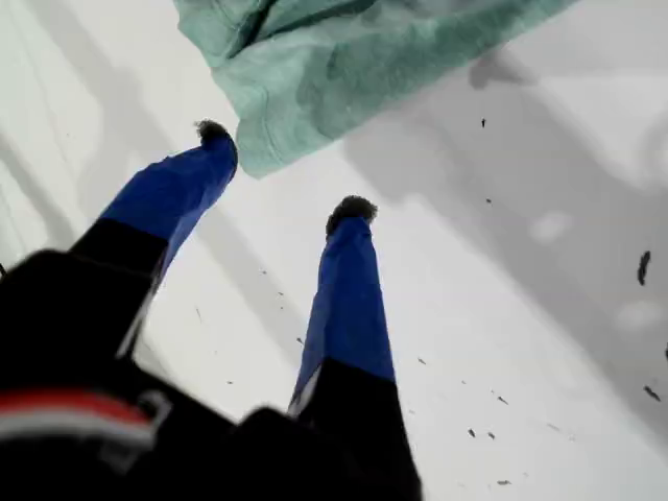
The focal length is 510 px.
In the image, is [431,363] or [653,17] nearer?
[653,17]

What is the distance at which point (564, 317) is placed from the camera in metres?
0.175

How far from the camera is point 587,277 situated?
6.42 inches

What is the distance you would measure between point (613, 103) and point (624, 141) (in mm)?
11

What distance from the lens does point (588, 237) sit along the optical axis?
0.515ft

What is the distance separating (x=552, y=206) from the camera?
16.0 centimetres

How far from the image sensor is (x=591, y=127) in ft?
0.473

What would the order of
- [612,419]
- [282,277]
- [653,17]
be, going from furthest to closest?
1. [282,277]
2. [612,419]
3. [653,17]

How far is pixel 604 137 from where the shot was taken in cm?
14.3

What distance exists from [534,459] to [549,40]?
162 mm

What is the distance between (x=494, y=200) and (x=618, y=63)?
5.3 centimetres

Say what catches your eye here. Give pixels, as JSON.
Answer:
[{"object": "tshirt", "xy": [344, 52]}]

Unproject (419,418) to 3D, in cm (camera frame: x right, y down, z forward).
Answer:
(4.1, 8.0, 24.5)

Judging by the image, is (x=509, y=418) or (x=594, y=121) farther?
(x=509, y=418)

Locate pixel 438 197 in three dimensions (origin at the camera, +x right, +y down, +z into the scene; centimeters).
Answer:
(3.8, -1.9, 18.3)

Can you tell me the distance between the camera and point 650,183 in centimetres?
14.0

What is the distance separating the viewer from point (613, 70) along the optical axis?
0.135m

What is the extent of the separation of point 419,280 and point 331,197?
0.050m
